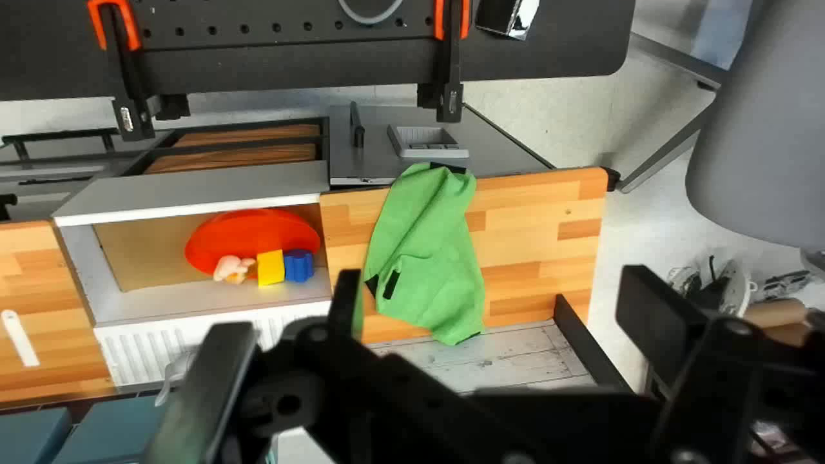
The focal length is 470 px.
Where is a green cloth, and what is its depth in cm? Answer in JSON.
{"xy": [428, 277], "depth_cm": 65.4}
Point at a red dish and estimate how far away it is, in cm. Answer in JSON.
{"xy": [238, 232], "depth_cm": 66.1}
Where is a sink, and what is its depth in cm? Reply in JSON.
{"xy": [161, 305], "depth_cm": 68.9}
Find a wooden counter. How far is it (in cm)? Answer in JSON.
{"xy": [535, 245], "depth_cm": 66.9}
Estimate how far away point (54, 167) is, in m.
0.86
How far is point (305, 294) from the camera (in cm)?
69.2
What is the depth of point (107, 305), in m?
0.68
